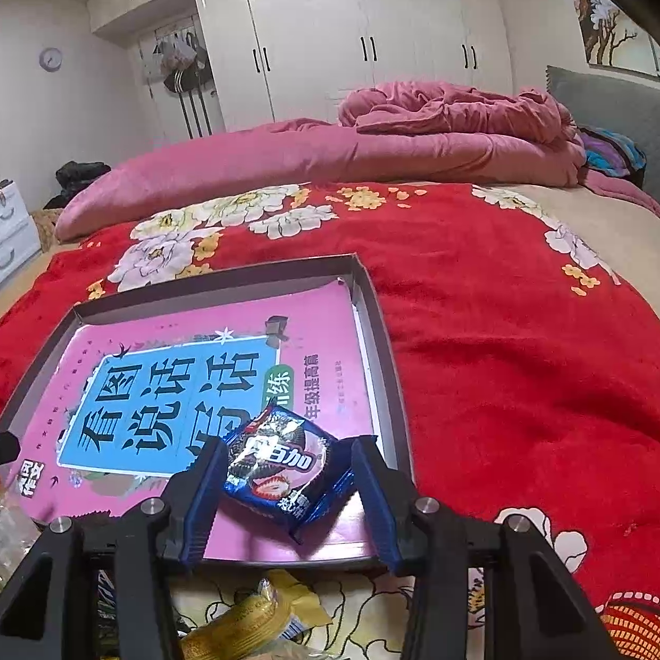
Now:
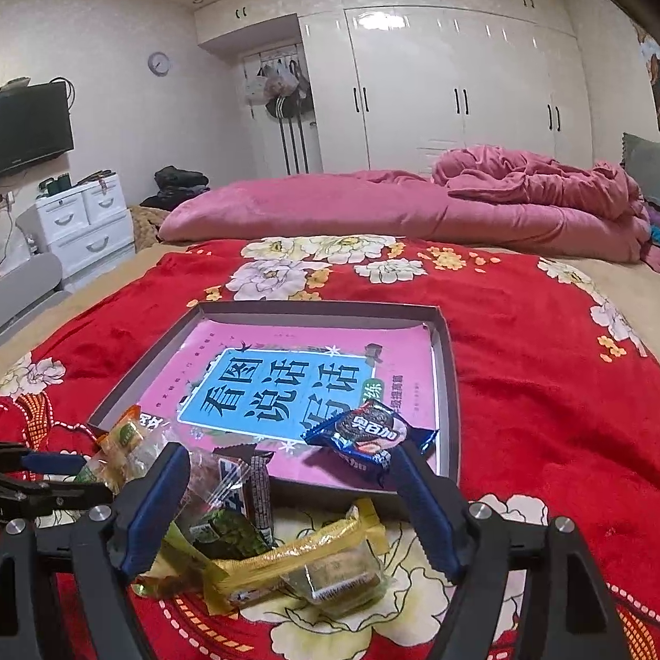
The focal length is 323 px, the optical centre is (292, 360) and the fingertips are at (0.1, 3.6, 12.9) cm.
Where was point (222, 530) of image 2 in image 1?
[99, 631]
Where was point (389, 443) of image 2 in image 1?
[301, 476]
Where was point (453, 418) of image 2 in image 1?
[394, 407]
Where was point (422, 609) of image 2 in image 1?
out of view
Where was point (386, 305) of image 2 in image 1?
[290, 262]
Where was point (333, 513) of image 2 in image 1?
[246, 578]
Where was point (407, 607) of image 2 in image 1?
out of view
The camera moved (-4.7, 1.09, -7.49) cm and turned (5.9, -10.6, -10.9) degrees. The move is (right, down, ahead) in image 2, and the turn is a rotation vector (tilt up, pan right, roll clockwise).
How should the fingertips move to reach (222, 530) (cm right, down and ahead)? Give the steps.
Match in image 1: (99, 631)
Lens distortion: too large to triangulate
Depth by eye: about 15.2 cm
Right of the camera: about -3.7 cm
Down from the camera: about 9.0 cm
From the fingertips = (right, down, depth) - fingertips = (-3.7, 9.0, 15.2) - (0.1, 3.6, 12.9) = (-3.8, 5.4, 2.3) cm
Between the fingers? no
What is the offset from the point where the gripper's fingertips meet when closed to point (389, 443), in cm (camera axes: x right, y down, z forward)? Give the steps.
Match in image 1: (301, 476)
Lens distortion: small
With the camera's turn undone = (301, 476) rotated by (-5.9, 10.6, 10.9) degrees = (336, 523)
Parallax in y = 523 - 443 = 80 px
Pixels from centre = 523 - 360 = 163 px
Depth = (focal length * move down - pixels from centre * move ahead) / parallax = (323 * 1.09 - 163 * (-7.49)) / 80 = (352.07 - (-1220.87)) / 80 = 1572.94 / 80 = 19.7 cm
Right of the camera: about 6.2 cm
Down from the camera: about 5.3 cm
From the fingertips = (right, down, depth) - fingertips = (6.2, 5.3, 19.7) - (0.1, 3.6, 12.9) = (6.1, 1.7, 6.8) cm
Between the fingers? no
